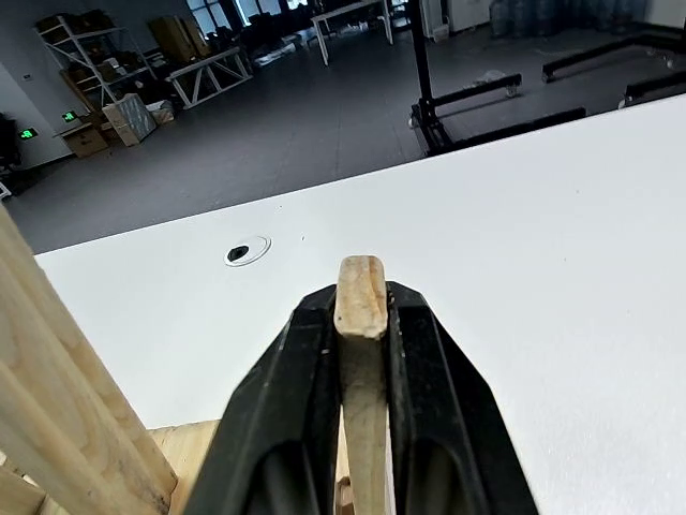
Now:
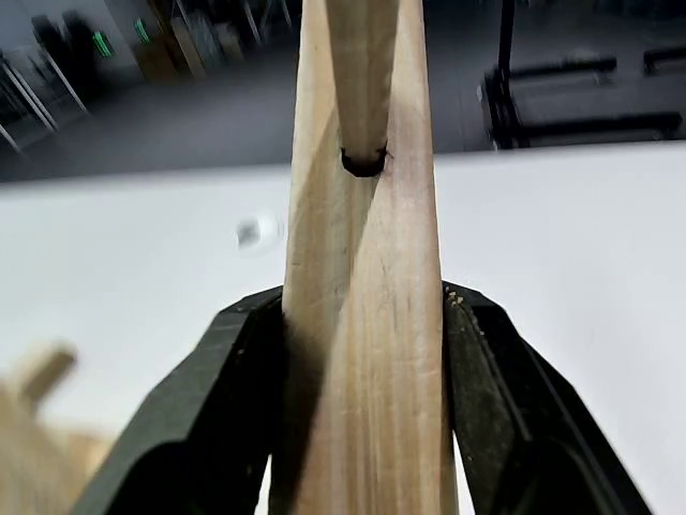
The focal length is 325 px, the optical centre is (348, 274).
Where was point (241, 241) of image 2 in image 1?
[232, 261]
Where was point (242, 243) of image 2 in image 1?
[236, 264]
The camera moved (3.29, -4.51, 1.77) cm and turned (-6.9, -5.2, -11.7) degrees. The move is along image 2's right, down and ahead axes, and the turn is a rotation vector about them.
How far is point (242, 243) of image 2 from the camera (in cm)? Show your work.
Match in image 1: (236, 264)
Lens distortion: small
Without the rotation = (236, 264) rotated by (6.9, 5.2, 11.7) degrees = (275, 206)
Parallax in y = 206 - 243 = -37 px
Pixels from centre = 206 - 274 = -68 px
Depth = (focal length · move down - pixels from centre · move ahead) / parallax = (325 · (-4.51) - (-68) · 1.77) / (-37) = (-1465.75 - (-120.36)) / (-37) = -1345.39 / (-37) = 36.4 cm
